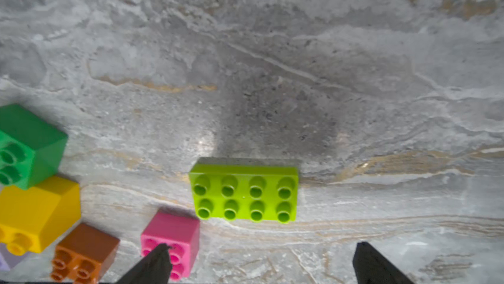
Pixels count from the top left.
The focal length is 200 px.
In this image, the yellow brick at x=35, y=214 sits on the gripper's left.
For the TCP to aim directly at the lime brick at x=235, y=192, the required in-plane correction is eighteen millimetres to the left and fourteen millimetres up.
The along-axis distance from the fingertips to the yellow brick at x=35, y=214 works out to twenty-five millimetres.
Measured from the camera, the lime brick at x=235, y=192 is one hundred twelve millimetres away.
